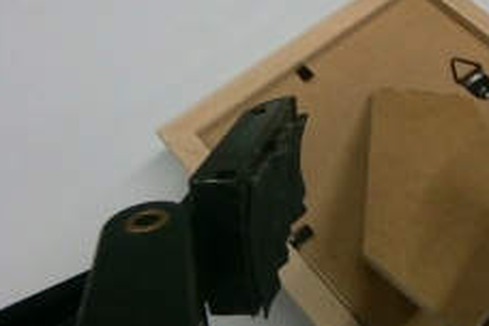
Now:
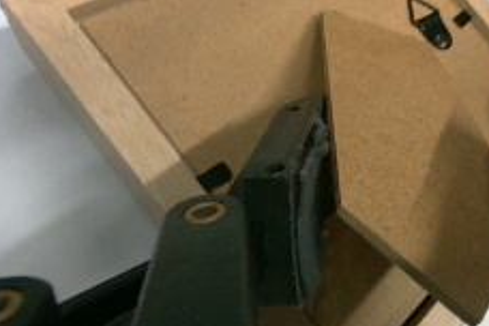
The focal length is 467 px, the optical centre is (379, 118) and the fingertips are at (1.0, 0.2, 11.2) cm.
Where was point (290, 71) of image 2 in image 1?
[354, 145]
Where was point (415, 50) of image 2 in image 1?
[455, 107]
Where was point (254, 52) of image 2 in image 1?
[323, 135]
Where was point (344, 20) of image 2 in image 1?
[391, 95]
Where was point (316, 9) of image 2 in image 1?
[370, 90]
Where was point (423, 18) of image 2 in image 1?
[467, 75]
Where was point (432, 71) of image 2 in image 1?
[468, 124]
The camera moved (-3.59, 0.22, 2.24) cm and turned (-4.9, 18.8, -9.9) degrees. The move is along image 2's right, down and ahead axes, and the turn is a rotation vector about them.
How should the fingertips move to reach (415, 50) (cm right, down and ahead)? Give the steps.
In image 1: (455, 107)
Lens distortion: small
Without the rotation = (455, 107) rotated by (4.9, -18.8, 9.9) degrees = (305, 67)
Parallax in x = 305 − 415 = -110 px
Pixels from centre = 305 − 379 = -74 px
Depth = (focal length × move right − pixels from centre × move ahead) / parallax = (467 × (-3.59) − (-74) × 2.24) / (-110) = (-1676.53 − (-165.76)) / (-110) = -1510.77 / (-110) = 13.7 cm
Right of the camera = (x − centre x) × depth / focal length = (415 − 379) × 13.7 / 467 = 1.1 cm
Down from the camera = (y − centre y) × depth / focal length = (50 − 118) × 13.7 / 467 = -2.0 cm
Offset = (right, down, depth) − fingertips = (1.1, -2.0, 13.7) − (1.0, 0.2, 11.2) = (0.1, -2.2, 2.5) cm
Between the fingers? no
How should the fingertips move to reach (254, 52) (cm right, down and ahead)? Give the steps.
In image 1: (323, 135)
Lens distortion: small
Without the rotation = (323, 135) rotated by (4.9, -18.8, 9.9) degrees = (157, 69)
Parallax in x = 157 − 254 = -97 px
Pixels from centre = 157 − 379 = -222 px
Depth = (focal length × move right − pixels from centre × move ahead) / parallax = (467 × (-3.59) − (-222) × 2.24) / (-97) = (-1676.53 − (-497.28)) / (-97) = -1179.25 / (-97) = 12.2 cm
Right of the camera = (x − centre x) × depth / focal length = (254 − 379) × 12.2 / 467 = -3.3 cm
Down from the camera = (y − centre y) × depth / focal length = (52 − 118) × 12.2 / 467 = -1.7 cm
Offset = (right, down, depth) − fingertips = (-3.3, -1.7, 12.2) − (1.0, 0.2, 11.2) = (-4.3, -1.9, 1.0) cm
Between the fingers? no
